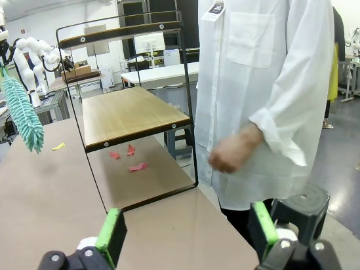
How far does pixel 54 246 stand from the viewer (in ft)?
1.224

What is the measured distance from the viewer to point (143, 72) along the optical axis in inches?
87.55

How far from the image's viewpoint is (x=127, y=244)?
1.248 ft

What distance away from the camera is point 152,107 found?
542 millimetres

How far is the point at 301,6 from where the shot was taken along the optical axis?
14.29 inches

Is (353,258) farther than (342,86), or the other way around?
(342,86)

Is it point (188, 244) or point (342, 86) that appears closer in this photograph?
point (188, 244)

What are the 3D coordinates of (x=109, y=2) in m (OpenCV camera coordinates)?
(-1.805, -3.436, 5.232)

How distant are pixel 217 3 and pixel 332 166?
1904mm

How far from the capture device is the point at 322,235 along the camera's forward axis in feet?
3.860

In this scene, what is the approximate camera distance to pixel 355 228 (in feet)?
3.743

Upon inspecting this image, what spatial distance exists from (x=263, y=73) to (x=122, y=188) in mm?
415

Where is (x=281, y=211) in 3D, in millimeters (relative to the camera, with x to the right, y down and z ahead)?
(469, 350, 984)

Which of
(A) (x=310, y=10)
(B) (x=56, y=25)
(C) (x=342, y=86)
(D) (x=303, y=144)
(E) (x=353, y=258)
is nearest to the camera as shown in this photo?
(A) (x=310, y=10)

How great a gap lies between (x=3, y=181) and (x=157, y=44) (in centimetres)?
534.3

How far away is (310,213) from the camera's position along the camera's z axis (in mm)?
894

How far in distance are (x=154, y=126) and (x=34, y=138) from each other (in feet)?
1.277
